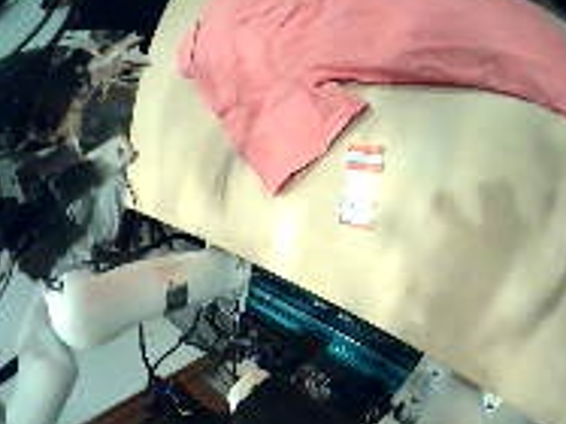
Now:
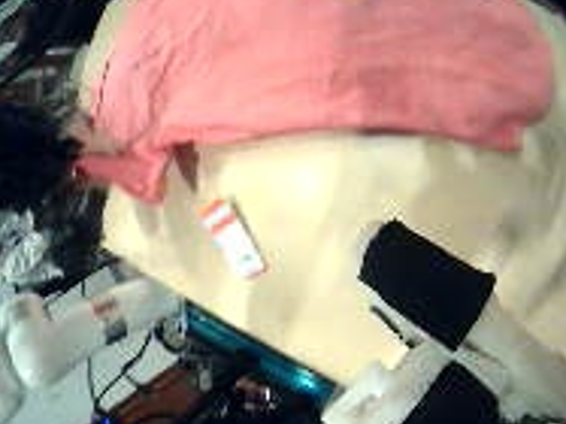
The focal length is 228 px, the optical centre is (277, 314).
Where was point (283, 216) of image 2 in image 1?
[399, 186]
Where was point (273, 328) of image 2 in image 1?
[370, 298]
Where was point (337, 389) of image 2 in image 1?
[414, 371]
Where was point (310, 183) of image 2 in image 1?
[428, 160]
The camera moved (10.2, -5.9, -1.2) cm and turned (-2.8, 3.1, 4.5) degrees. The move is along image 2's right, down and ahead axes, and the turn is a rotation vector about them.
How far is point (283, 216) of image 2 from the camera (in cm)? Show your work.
In image 1: (399, 186)
Lens distortion: too large to triangulate
Depth by eye: about 21.5 cm
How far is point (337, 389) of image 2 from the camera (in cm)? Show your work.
In image 1: (414, 371)
Lens distortion: too large to triangulate
Depth by eye: about 32.9 cm
